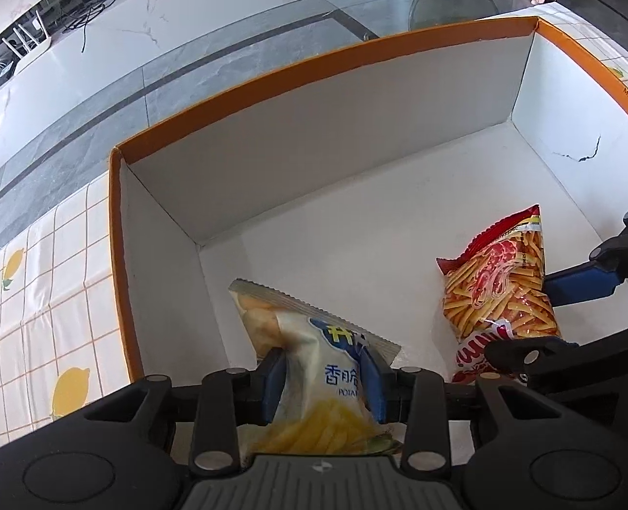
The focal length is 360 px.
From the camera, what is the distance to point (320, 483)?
54mm

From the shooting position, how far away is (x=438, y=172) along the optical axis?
0.265 meters

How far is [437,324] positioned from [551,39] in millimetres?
221

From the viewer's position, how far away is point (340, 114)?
21.2 cm

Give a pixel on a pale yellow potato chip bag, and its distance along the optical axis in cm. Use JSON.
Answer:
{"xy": [281, 318], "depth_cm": 14.3}

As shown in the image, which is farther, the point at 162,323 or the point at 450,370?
the point at 450,370

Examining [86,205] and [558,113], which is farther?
[86,205]

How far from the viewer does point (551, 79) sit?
203mm

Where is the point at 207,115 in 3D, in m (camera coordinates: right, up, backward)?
(-0.057, 0.075, -0.178)

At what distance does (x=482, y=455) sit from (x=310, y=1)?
1593 millimetres

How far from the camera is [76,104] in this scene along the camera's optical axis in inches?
46.44

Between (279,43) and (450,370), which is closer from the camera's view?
(450,370)

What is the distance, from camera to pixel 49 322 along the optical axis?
0.863ft

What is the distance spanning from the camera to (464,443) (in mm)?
171

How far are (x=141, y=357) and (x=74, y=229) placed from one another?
259 millimetres

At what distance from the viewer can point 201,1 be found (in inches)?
43.19

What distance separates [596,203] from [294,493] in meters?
0.283

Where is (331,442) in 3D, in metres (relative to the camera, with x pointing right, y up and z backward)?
(0.007, -0.073, -0.128)
